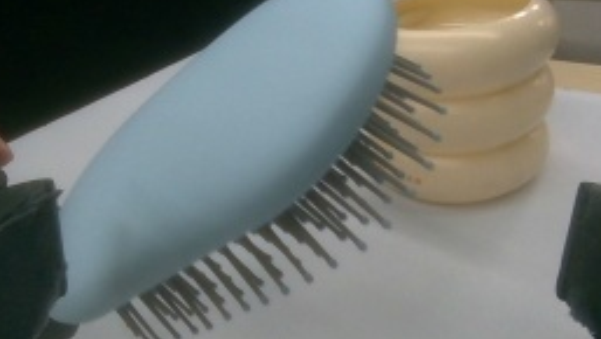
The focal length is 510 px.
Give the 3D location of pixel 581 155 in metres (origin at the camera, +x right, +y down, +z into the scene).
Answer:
(0.167, -0.009, 0.316)

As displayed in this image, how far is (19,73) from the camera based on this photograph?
3.666 feet

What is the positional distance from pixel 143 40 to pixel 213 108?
134.0 cm

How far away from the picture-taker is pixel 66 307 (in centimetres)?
12.2

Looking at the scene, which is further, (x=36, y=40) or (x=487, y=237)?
(x=36, y=40)

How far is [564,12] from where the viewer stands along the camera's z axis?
1.630 m

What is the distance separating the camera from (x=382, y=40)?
10.3cm

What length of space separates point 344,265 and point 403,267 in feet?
0.096

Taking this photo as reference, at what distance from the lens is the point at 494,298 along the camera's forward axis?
0.237m

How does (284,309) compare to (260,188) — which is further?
(284,309)

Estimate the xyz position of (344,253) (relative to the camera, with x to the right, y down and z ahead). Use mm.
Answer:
(23, 45, 274)

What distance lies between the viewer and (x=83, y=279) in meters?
0.120

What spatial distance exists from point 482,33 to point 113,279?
0.665ft

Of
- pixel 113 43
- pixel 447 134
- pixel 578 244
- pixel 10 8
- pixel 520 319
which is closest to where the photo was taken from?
pixel 578 244

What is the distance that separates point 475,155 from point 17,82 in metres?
1.142

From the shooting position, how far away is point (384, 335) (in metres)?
0.228

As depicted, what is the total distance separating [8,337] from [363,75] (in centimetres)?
7.4

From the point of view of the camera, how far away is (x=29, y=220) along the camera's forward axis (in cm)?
7.2

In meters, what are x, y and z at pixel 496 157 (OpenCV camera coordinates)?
(0.104, -0.006, 0.278)

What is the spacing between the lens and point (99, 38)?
1.245 metres

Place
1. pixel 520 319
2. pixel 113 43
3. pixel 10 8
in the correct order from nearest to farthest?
pixel 520 319
pixel 10 8
pixel 113 43

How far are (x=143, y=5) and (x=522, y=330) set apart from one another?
130.6 cm

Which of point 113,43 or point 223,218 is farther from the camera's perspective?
point 113,43
